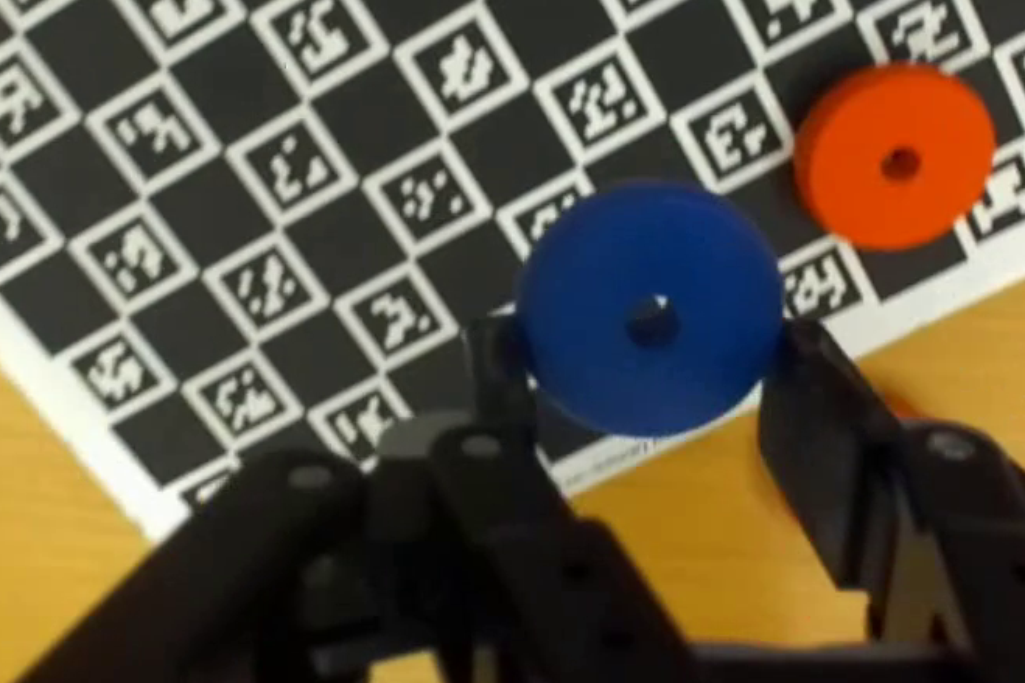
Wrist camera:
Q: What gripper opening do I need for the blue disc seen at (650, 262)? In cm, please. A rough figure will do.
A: 4 centimeters
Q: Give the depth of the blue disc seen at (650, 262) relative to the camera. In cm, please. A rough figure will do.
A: 16 centimeters
